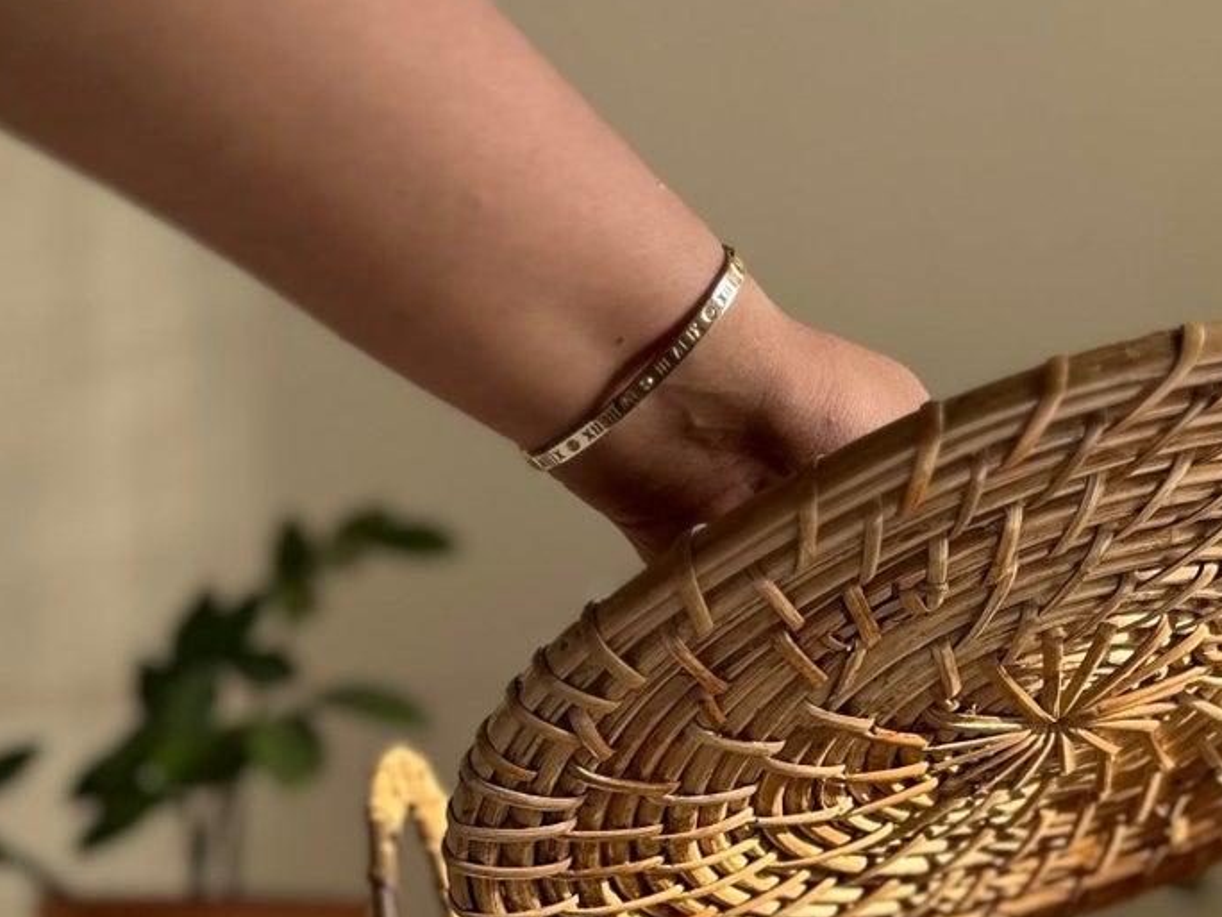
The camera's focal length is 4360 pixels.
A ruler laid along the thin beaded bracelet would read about 0.052 metres.
